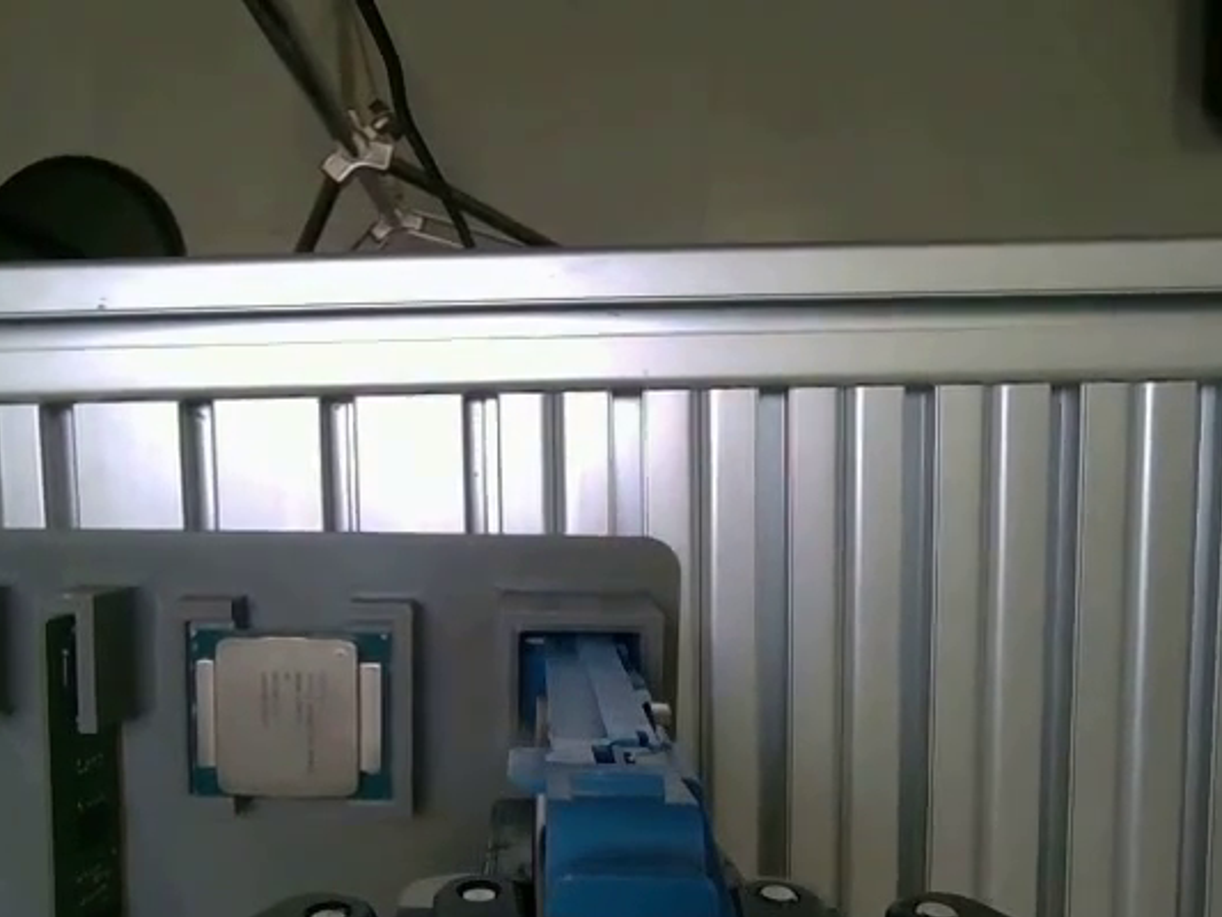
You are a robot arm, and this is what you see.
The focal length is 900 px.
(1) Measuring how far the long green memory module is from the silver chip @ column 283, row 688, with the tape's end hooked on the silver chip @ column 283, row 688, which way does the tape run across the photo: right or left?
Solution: left
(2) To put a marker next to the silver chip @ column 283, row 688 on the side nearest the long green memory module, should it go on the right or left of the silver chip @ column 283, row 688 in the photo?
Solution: left
